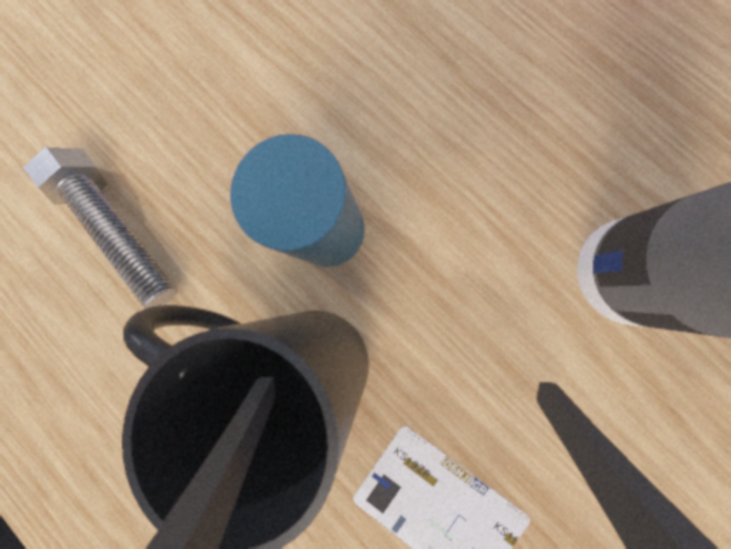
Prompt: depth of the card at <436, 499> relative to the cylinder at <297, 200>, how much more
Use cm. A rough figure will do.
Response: 6

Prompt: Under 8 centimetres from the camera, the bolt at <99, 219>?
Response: no

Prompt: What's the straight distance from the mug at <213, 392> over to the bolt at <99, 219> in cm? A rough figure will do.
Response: 13

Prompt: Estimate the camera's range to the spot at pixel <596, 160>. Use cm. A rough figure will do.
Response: 19

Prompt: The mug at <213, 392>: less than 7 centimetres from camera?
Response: no

